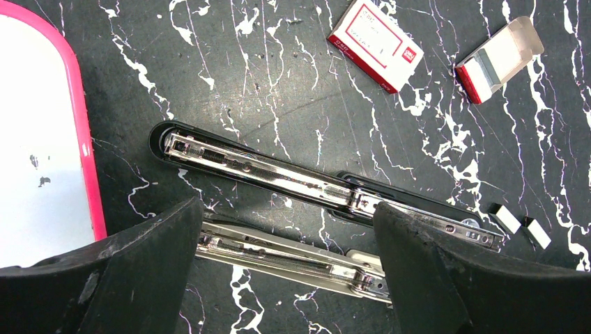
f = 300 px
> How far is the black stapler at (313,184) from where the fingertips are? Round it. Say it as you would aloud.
six centimetres
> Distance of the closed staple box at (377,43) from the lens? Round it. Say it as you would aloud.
twenty-two centimetres
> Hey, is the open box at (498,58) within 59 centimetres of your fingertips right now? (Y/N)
Y
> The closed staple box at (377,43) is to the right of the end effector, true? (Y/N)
Y
